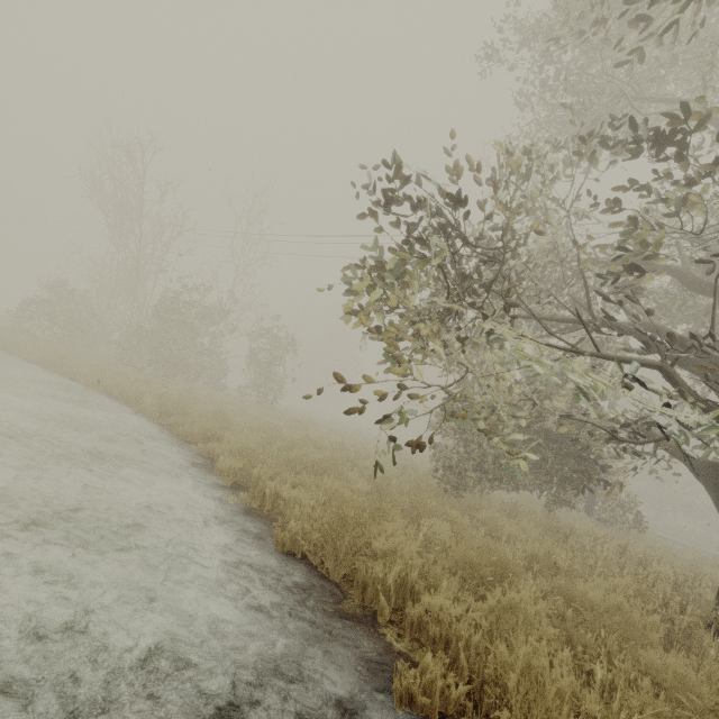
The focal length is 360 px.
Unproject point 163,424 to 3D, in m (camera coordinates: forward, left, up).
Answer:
(9.45, 5.15, -1.70)

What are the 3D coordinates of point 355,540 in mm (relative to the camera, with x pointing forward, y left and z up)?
(3969, 43, -2003)

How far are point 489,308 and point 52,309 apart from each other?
21.4 metres

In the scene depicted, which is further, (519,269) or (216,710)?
(519,269)

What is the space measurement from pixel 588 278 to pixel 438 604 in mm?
7315

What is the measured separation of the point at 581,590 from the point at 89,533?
224 inches

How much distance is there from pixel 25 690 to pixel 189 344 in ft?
58.8

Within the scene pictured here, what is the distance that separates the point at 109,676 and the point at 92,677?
0.29ft

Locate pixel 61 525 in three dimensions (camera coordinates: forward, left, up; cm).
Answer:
(375, 311, -173)

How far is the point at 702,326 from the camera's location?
929cm

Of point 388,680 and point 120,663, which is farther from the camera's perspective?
point 388,680

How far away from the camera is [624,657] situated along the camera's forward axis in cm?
333

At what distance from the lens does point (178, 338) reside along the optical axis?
17484 mm

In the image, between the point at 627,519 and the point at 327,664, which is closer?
the point at 327,664

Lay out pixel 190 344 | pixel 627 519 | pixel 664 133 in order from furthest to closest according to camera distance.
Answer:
pixel 190 344
pixel 627 519
pixel 664 133

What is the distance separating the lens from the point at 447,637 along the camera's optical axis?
309 centimetres

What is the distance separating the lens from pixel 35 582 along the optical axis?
282 centimetres

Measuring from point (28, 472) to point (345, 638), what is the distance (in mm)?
4698

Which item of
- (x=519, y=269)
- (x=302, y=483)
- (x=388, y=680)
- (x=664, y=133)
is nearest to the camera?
(x=388, y=680)

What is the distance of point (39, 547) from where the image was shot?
10.8 feet

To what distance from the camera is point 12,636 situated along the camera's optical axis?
7.55 feet

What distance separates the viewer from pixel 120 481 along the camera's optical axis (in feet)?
17.1

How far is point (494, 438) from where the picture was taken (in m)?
5.24
